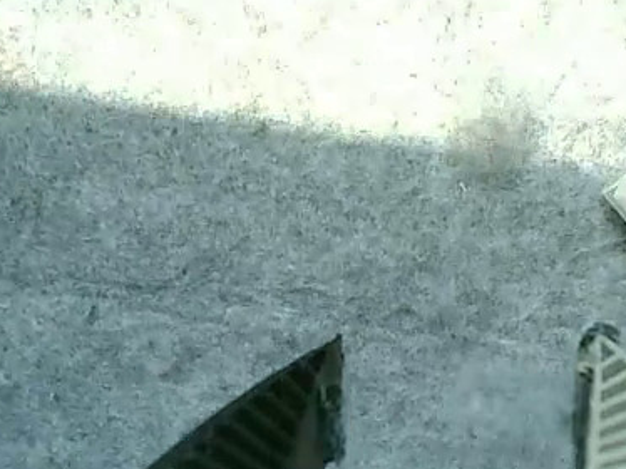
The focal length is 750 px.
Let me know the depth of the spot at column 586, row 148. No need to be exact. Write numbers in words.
twenty-one centimetres
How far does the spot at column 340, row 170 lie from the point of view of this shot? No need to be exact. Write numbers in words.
twenty-two centimetres
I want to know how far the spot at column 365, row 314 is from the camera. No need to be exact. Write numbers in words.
twenty-two centimetres
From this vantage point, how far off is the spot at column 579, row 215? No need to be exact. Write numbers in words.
twenty-one centimetres
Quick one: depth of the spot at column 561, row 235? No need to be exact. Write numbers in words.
twenty-one centimetres
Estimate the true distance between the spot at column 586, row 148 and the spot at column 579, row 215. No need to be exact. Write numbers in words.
two centimetres
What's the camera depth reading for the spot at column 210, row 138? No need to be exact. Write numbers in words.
twenty-three centimetres
